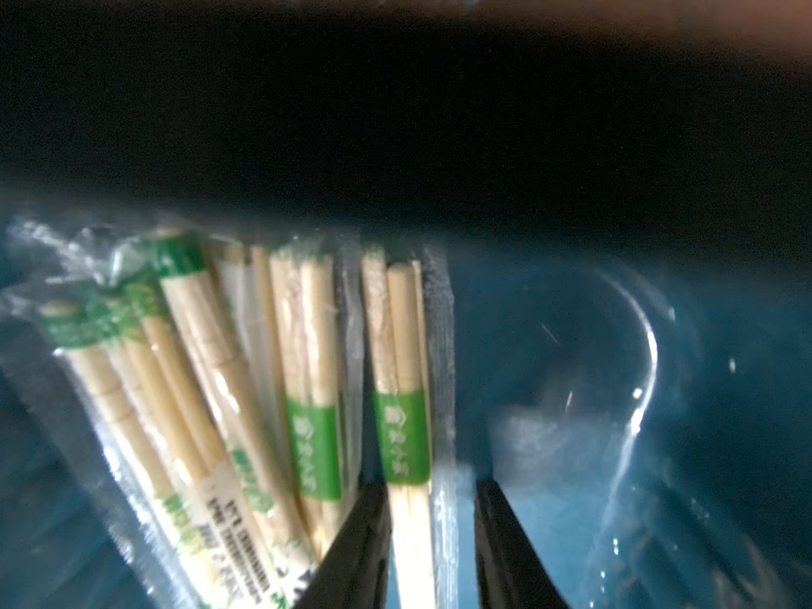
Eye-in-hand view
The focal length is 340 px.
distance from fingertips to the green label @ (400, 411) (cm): 3.1
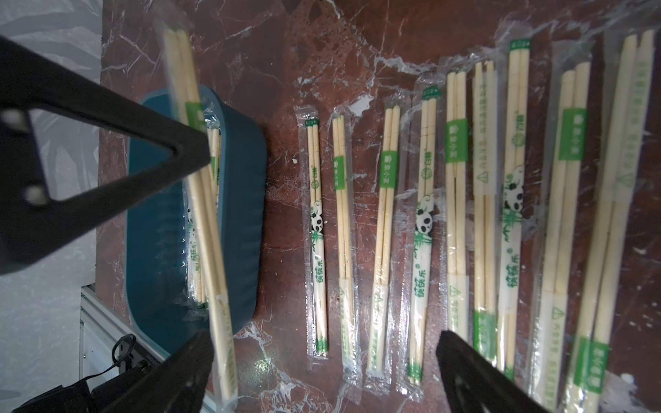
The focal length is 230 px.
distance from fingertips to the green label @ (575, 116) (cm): 17.3
